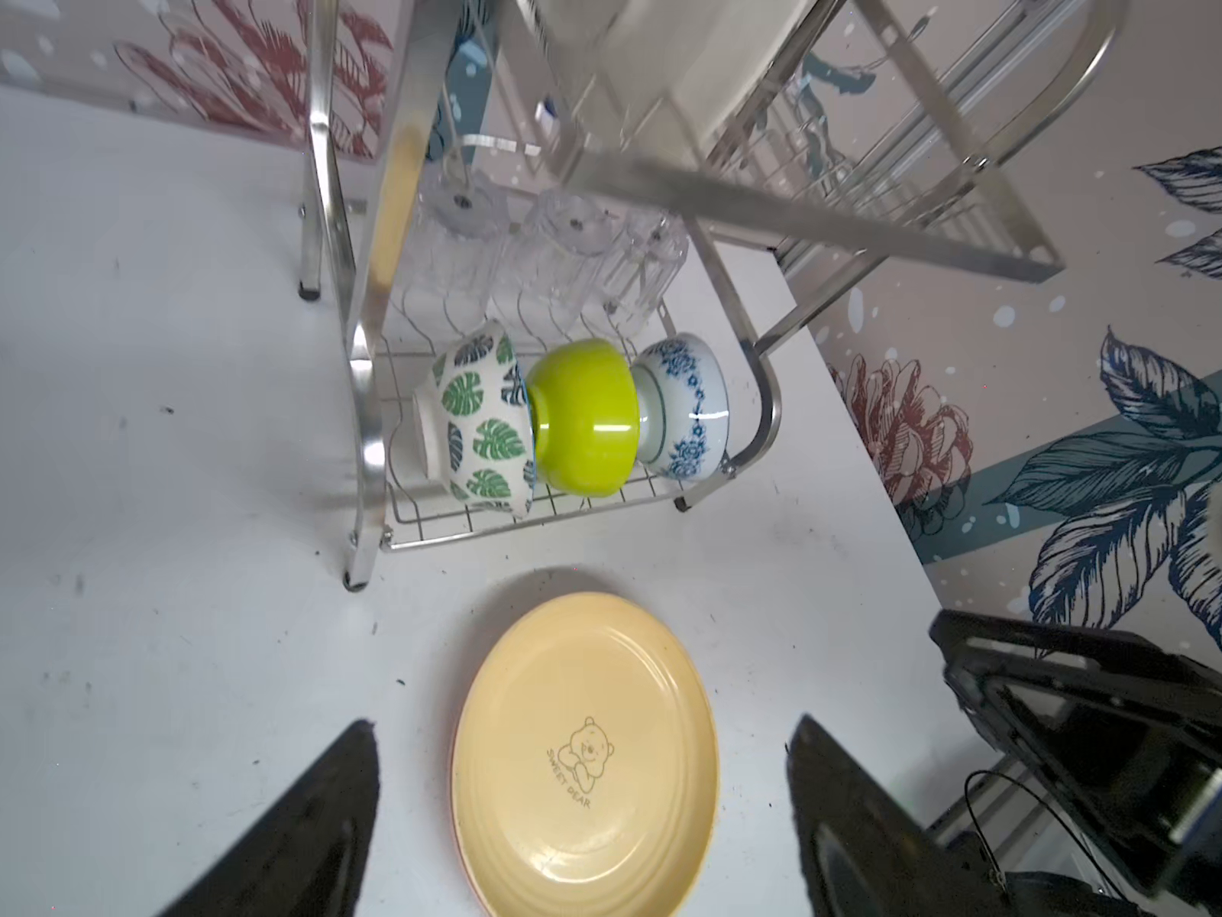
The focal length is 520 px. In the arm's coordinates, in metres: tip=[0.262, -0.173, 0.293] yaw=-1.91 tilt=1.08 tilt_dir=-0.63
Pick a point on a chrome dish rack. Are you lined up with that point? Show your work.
Chrome dish rack: at (754, 189)
Where the gripper would land if it went straight down: (355, 770)
Offset right in the picture ≈ 0.029 m
Offset up in the picture ≈ 0.115 m
Picture right, in the arm's axes = (cos(yaw), sin(yaw)) = (cos(-1.91), sin(-1.91)) = (-0.333, -0.943)
Picture up, in the arm's axes = (-sin(yaw), cos(yaw)) = (0.943, -0.333)
Move = offset right · picture right + offset up · picture up = 0.029 · (-0.333, -0.943) + 0.115 · (0.943, -0.333) = (0.099, -0.066) m
New position = tip + move = (0.262, -0.173) + (0.099, -0.066) = (0.361, -0.239) m
Distance to move = √(0.099² + (-0.066)²) = 0.119 m
Lined up (within 0.02 m)? 0.119 ≥ 0.02, so no
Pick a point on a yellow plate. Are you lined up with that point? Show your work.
Yellow plate: at (586, 733)
Where the gripper would land if it went straight down: (355, 770)
Offset right in the picture ≈ 0.145 m
Offset up in the picture ≈ 0.019 m
Picture right, in the arm's axes = (cos(yaw), sin(yaw)) = (cos(-1.91), sin(-1.91)) = (-0.333, -0.943)
Picture up, in the arm's axes = (-sin(yaw), cos(yaw)) = (0.943, -0.333)
Move = offset right · picture right + offset up · picture up = 0.145 · (-0.333, -0.943) + 0.019 · (0.943, -0.333) = (-0.030, -0.143) m
New position = tip + move = (0.262, -0.173) + (-0.030, -0.143) = (0.232, -0.316) m
Distance to move = √((-0.030)² + (-0.143)²) = 0.146 m
Lined up (within 0.02 m)? 0.146 ≥ 0.02, so no
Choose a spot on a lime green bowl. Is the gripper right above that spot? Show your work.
Lime green bowl: at (580, 383)
Where the gripper would land if it went straight down: (355, 770)
Offset right in the picture ≈ 0.080 m
Offset up in the picture ≈ 0.203 m
Picture right, in the arm's axes = (cos(yaw), sin(yaw)) = (cos(-1.91), sin(-1.91)) = (-0.333, -0.943)
Picture up, in the arm's axes = (-sin(yaw), cos(yaw)) = (0.943, -0.333)
Move = offset right · picture right + offset up · picture up = 0.080 · (-0.333, -0.943) + 0.203 · (0.943, -0.333) = (0.165, -0.143) m
New position = tip + move = (0.262, -0.173) + (0.165, -0.143) = (0.427, -0.316) m
Distance to move = √(0.165² + (-0.143)²) = 0.218 m
Lined up (within 0.02 m)? 0.218 ≥ 0.02, so no
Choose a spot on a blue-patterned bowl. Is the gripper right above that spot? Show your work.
Blue-patterned bowl: at (677, 371)
Where the gripper would land if it went straight down: (355, 770)
Offset right in the picture ≈ 0.159 m
Offset up in the picture ≈ 0.237 m
Picture right, in the arm's axes = (cos(yaw), sin(yaw)) = (cos(-1.91), sin(-1.91)) = (-0.333, -0.943)
Picture up, in the arm's axes = (-sin(yaw), cos(yaw)) = (0.943, -0.333)
Move = offset right · picture right + offset up · picture up = 0.159 · (-0.333, -0.943) + 0.237 · (0.943, -0.333) = (0.171, -0.229) m
New position = tip + move = (0.262, -0.173) + (0.171, -0.229) = (0.433, -0.402) m
Distance to move = √(0.171² + (-0.229)²) = 0.286 m
Lined up (within 0.02 m)? 0.286 ≥ 0.02, so no
